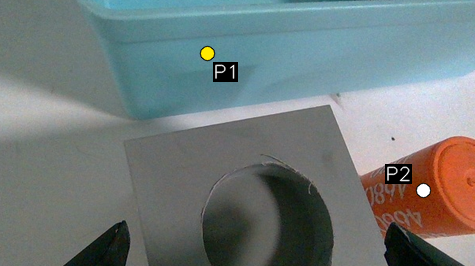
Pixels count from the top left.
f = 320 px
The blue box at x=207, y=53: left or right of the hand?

left

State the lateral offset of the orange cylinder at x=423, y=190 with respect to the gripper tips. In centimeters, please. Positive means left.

-8.5

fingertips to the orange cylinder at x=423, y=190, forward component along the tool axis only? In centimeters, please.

4.1

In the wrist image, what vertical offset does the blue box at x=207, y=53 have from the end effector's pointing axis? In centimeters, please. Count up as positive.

+4.1

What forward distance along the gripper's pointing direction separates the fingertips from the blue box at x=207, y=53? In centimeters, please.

6.5

